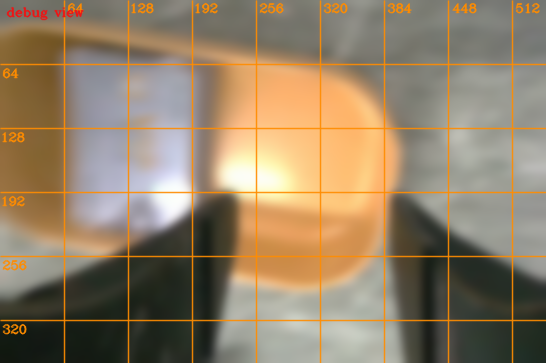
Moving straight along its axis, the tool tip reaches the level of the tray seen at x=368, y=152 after 7.2 cm.
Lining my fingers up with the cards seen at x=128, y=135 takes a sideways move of 8.7 cm to the left.
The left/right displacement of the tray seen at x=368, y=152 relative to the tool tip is 2.4 cm to the right.
